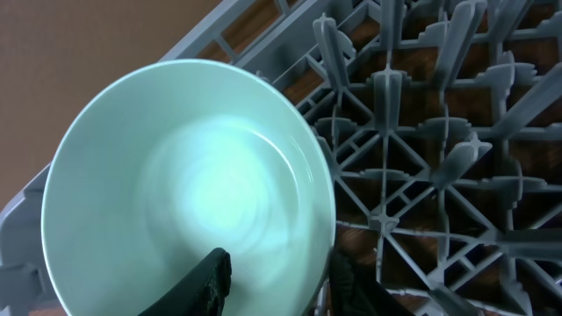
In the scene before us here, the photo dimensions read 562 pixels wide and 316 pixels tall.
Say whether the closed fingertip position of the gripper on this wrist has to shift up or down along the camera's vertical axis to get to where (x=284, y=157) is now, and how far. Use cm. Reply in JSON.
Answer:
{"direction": "up", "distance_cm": 3.5}

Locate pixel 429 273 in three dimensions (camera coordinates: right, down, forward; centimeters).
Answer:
(9.6, 7.4, 17.9)

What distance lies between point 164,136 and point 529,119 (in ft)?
0.69

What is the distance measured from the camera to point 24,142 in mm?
265

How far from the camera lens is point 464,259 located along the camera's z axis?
6.86 inches

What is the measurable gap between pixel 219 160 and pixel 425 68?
17.8cm

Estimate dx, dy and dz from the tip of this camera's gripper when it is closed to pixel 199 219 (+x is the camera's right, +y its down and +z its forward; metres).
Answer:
(-0.043, -0.001, 0.061)

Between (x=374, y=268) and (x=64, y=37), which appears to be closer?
(x=374, y=268)

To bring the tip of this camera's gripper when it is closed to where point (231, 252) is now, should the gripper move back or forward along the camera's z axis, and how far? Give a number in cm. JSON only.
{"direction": "forward", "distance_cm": 5.7}

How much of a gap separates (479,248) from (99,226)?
215 millimetres

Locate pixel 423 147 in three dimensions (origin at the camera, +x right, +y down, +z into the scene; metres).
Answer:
(0.105, -0.008, 0.205)

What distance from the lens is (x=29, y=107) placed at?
0.24 m

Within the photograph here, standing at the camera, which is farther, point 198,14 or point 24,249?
point 198,14

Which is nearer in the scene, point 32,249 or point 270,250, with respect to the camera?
point 270,250

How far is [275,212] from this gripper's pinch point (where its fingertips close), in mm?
53

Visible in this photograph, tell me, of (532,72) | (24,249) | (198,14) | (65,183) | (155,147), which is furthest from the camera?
(198,14)

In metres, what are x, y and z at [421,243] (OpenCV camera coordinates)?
(0.095, 0.057, 0.187)

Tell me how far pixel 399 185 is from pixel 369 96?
2.98 inches

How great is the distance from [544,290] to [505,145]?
3.42 inches

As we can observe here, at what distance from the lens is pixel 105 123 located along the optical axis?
0.13 m

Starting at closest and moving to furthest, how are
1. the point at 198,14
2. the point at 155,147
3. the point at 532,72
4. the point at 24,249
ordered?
the point at 155,147 < the point at 532,72 < the point at 24,249 < the point at 198,14

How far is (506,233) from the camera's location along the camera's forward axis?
0.559 ft

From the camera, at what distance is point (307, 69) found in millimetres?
256

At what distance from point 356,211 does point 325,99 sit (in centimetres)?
9.2

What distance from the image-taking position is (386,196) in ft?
0.65

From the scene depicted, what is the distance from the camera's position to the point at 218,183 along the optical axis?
0.507 ft

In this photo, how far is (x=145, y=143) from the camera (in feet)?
0.47
